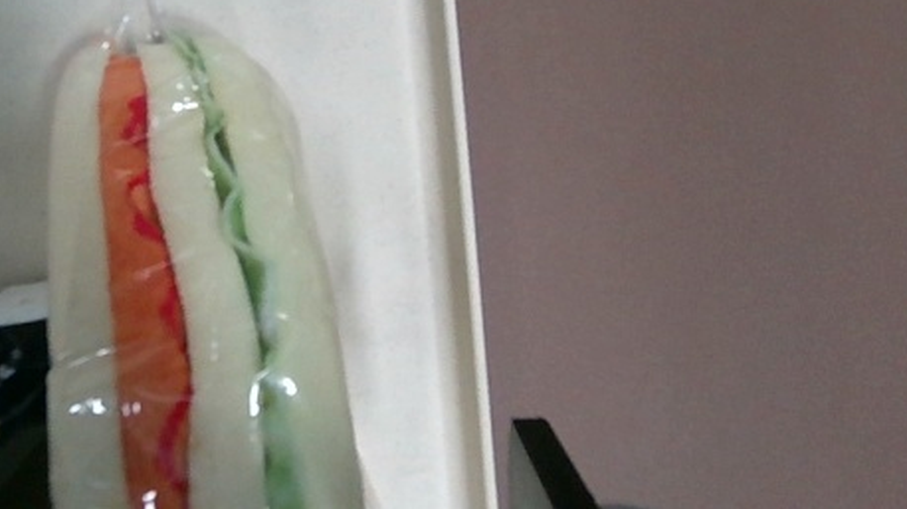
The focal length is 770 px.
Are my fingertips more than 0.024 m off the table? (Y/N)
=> Y
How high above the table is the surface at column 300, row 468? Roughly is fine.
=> 0.08 m
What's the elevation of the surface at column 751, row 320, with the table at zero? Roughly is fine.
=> 0.00 m
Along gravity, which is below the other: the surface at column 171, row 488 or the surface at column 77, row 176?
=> the surface at column 77, row 176
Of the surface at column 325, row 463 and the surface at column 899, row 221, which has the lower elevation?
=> the surface at column 899, row 221
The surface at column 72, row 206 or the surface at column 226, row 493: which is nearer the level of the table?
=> the surface at column 72, row 206
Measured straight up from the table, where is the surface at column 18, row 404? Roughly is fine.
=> 0.03 m
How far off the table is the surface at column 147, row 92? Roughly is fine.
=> 0.04 m
